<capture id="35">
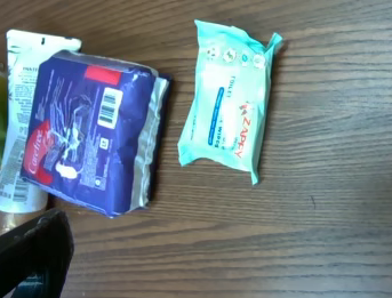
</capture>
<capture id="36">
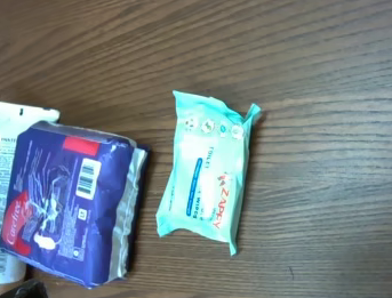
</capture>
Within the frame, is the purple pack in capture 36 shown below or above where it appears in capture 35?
below

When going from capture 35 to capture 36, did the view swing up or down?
up

